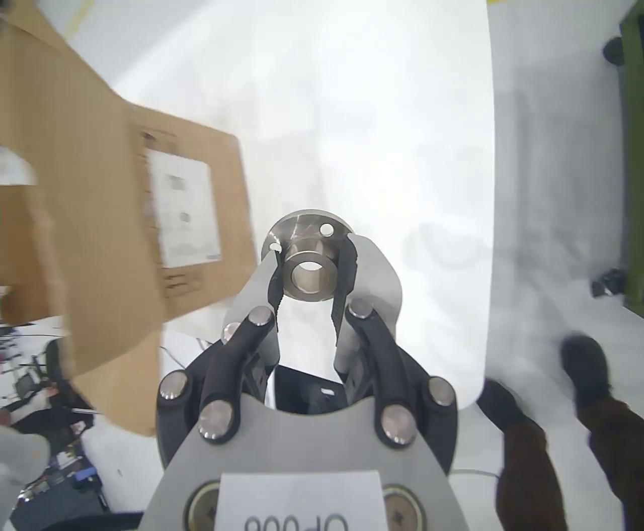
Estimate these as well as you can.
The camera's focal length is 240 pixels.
Query: Please compute the straight-line distance between the spot at (389,112) and the white label at (183,208). Answer in centimetres. Just the number.
Result: 25.7
Query: Would you say the spot at (98,471) or the spot at (389,112) is farther from the camera?
Result: spot at (98,471)
Query: Figure out whether the spot at (342,353) or the white label at (183,208) is nearer the camera.
Result: spot at (342,353)
Query: Say the depth of the spot at (148,257). Answer in centimetres. Just the number.
Result: 23.8
Query: depth from camera for the spot at (505,212)
Answer in centimetres. Just the number.
Result: 71.9
